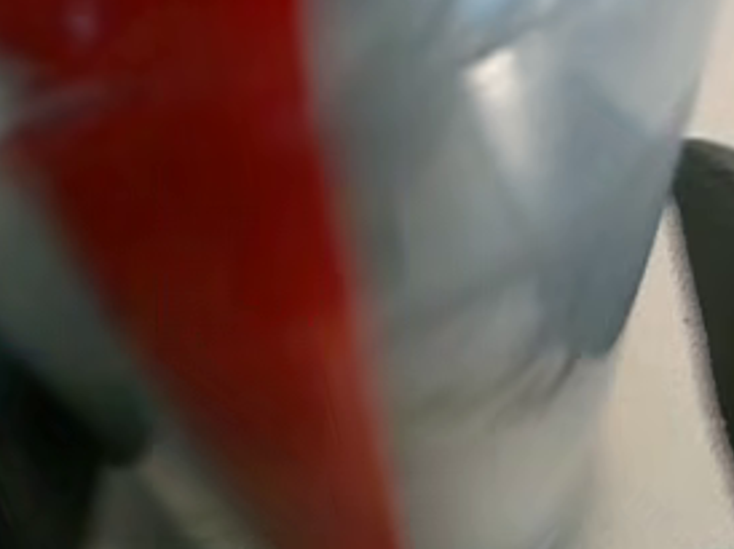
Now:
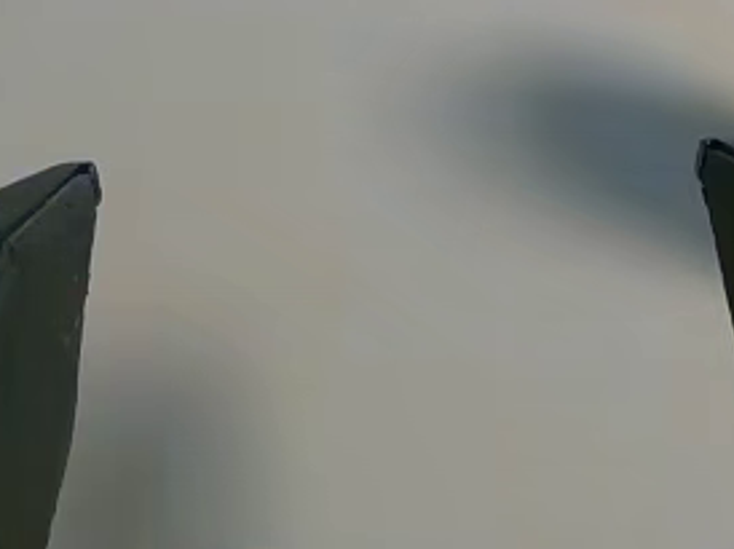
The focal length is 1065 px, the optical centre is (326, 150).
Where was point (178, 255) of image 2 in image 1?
out of view
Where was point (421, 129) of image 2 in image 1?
out of view
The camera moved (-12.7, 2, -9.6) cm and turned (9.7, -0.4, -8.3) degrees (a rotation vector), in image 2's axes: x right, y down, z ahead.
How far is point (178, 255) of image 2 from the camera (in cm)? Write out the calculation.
Match in image 1: out of view, so can't triangulate
Depth ≈ 20.5 cm
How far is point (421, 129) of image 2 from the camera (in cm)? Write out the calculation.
Match in image 1: out of view, so can't triangulate
Depth ≈ 23.5 cm
